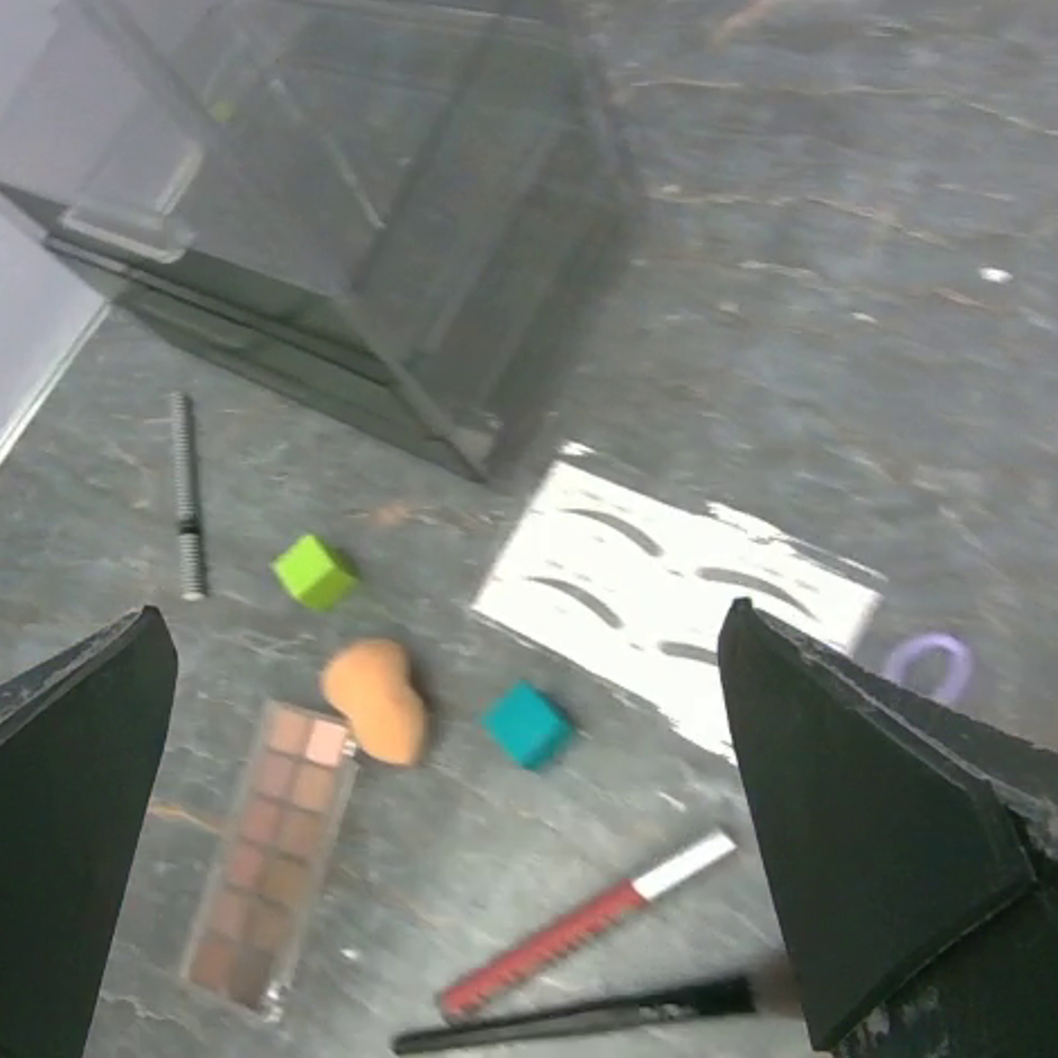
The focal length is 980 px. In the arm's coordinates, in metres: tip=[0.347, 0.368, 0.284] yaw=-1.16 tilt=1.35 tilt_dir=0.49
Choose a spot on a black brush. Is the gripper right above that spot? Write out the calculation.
Black brush: at (741, 996)
Spot straight below the gripper: (694, 839)
Gap right in the image ~ 0.011 m
Gap up in the image ~ -0.054 m
Image right, in the arm's axes = (cos(yaw), sin(yaw)) = (cos(-1.16), sin(-1.16)) = (0.399, -0.917)
Image up, in the arm's axes = (-sin(yaw), cos(yaw)) = (0.917, 0.399)
Move = gap right * image right + gap up * image up = 0.011 * (0.399, -0.917) + (-0.054) * (0.917, 0.399) = (-0.045, -0.032) m
Goal = tip + move = (0.347, 0.368) + (-0.045, -0.032) = (0.302, 0.336) m
Length of the move = sqrt((-0.045)**2 + (-0.032)**2) = 0.055 m
Lined up (within 0.02 m)? 0.055 >= 0.02, so no
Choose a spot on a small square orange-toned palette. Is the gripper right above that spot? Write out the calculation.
Small square orange-toned palette: at (271, 865)
Spot straight below the gripper: (694, 839)
Gap right in the image ~ -0.187 m
Gap up in the image ~ -0.001 m
Image right, in the arm's axes = (cos(yaw), sin(yaw)) = (cos(-1.16), sin(-1.16)) = (0.399, -0.917)
Image up, in the arm's axes = (-sin(yaw), cos(yaw)) = (0.917, 0.399)
Move = gap right * image right + gap up * image up = -0.187 * (0.399, -0.917) + (-0.001) * (0.917, 0.399) = (-0.076, 0.171) m
Goal = tip + move = (0.347, 0.368) + (-0.076, 0.171) = (0.271, 0.539) m
Length of the move = sqrt((-0.076)**2 + 0.171**2) = 0.187 m
Lined up (within 0.02 m)? 0.187 >= 0.02, so no
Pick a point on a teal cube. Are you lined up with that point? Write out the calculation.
Teal cube: at (527, 725)
Spot straight below the gripper: (694, 839)
Gap right in the image ~ -0.059 m
Gap up in the image ~ 0.045 m
Image right, in the arm's axes = (cos(yaw), sin(yaw)) = (cos(-1.16), sin(-1.16)) = (0.399, -0.917)
Image up, in the arm's axes = (-sin(yaw), cos(yaw)) = (0.917, 0.399)
Move = gap right * image right + gap up * image up = -0.059 * (0.399, -0.917) + 0.045 * (0.917, 0.399) = (0.018, 0.072) m
Goal = tip + move = (0.347, 0.368) + (0.018, 0.072) = (0.365, 0.440) m
Length of the move = sqrt(0.018**2 + 0.072**2) = 0.074 m
Lined up (within 0.02 m)? 0.074 >= 0.02, so no
